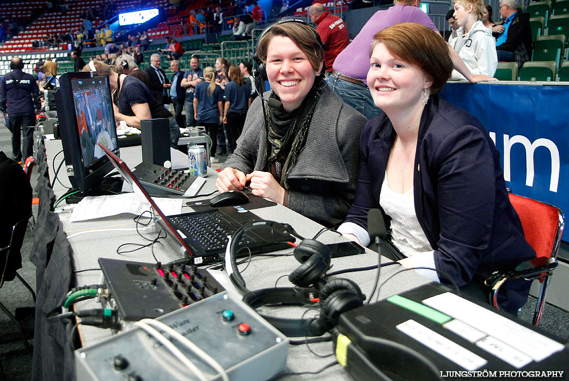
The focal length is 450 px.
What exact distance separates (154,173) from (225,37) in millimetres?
12359

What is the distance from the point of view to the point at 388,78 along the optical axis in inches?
53.2

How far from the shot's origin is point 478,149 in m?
1.22

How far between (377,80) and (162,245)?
0.80 m

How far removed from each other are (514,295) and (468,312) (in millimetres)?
736

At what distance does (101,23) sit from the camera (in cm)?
2186

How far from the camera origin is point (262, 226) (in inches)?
51.5

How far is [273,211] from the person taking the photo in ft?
5.08

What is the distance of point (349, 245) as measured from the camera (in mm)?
1197

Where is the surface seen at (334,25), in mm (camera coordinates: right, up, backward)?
(507, 1672, -4559)

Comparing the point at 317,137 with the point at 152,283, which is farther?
the point at 317,137

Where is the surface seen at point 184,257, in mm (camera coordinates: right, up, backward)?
(-246, -166, -1110)

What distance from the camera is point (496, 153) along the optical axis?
1325mm

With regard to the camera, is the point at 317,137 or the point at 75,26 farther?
the point at 75,26

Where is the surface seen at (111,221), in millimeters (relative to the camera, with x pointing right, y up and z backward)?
(-556, -101, -1450)

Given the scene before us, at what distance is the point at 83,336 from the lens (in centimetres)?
80

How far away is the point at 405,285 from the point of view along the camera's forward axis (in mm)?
1002

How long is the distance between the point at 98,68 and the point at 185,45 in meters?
12.1

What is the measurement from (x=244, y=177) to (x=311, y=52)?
0.54 meters

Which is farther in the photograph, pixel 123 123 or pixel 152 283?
pixel 123 123

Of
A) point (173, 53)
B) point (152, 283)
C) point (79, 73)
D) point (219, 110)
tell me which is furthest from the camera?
point (173, 53)

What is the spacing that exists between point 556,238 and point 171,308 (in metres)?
1.16

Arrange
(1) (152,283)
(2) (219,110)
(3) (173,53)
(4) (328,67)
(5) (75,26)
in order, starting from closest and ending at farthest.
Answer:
1. (1) (152,283)
2. (4) (328,67)
3. (2) (219,110)
4. (3) (173,53)
5. (5) (75,26)
